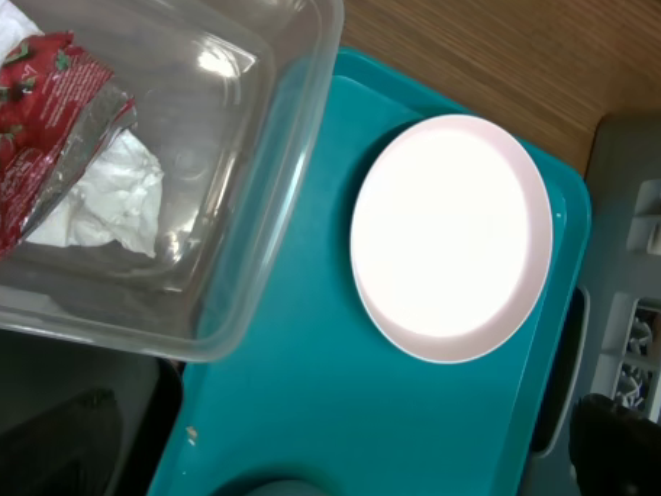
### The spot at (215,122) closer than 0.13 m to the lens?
no

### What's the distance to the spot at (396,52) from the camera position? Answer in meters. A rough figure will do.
approximately 0.35 m

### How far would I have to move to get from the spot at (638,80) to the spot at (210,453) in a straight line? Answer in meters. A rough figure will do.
approximately 0.50 m

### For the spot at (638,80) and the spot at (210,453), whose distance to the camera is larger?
the spot at (638,80)

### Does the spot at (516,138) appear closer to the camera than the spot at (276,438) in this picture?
no

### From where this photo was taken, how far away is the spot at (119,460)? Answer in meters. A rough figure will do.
approximately 0.29 m

